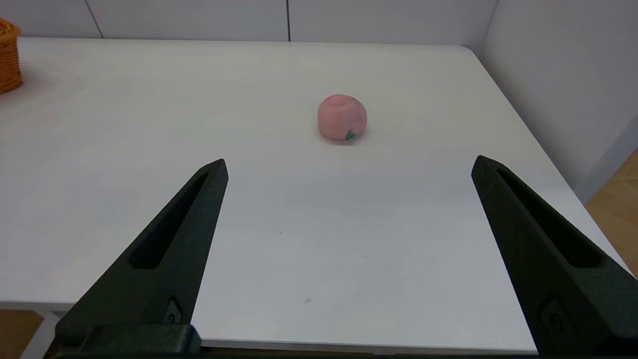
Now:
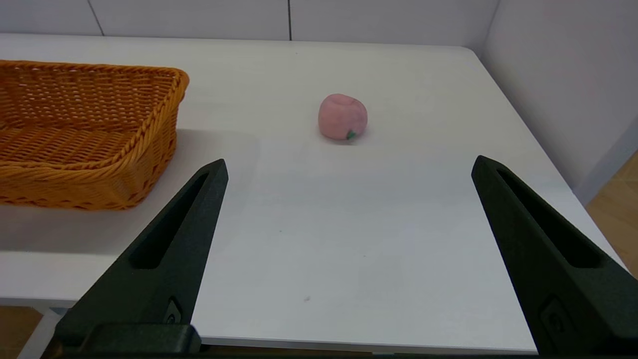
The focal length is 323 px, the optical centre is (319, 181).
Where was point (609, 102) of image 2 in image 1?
[608, 101]
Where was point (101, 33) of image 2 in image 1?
[100, 35]
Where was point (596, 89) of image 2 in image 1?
[595, 88]
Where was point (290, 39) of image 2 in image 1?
[288, 40]
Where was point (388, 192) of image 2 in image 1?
[387, 192]
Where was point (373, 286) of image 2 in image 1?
[373, 287]
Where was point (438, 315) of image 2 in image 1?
[438, 316]
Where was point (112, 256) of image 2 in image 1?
[112, 256]
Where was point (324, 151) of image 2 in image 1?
[323, 152]
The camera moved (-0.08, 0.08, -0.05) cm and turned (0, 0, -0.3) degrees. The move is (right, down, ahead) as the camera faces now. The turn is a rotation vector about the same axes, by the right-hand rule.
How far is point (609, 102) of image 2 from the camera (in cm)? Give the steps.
Same point in image 1: (608, 101)
Lens distortion: small
With the camera's turn undone = (608, 101) rotated by (0, 0, 0.3) degrees = (608, 103)
Disparity in x = 608 − 609 = -1 px, too small to triangulate
Depth by eye ≈ 34.3 cm
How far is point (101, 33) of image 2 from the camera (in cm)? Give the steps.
Same point in image 1: (100, 35)
Lens distortion: small
With the camera's turn undone = (100, 35) rotated by (0, 0, 0.3) degrees = (101, 34)
Disparity in y = 34 − 33 = 1 px, too small to triangulate
Depth by eye ≈ 65.2 cm
